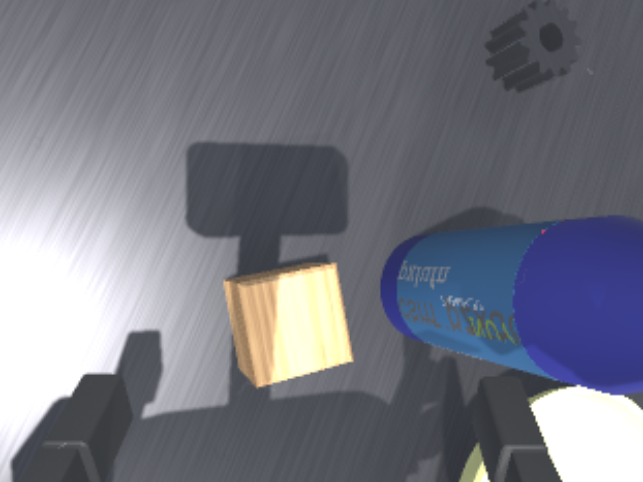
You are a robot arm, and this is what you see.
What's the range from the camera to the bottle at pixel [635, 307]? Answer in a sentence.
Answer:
Its depth is about 4.4 in.
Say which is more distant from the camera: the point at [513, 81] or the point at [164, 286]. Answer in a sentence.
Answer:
The more distant is the point at [513, 81].
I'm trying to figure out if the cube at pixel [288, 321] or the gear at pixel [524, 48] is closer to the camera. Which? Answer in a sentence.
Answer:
The cube sits closer.
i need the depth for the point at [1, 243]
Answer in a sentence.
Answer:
I'd say 6.8 in.
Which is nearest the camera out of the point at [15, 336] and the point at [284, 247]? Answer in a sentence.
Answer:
That would be the point at [15, 336].
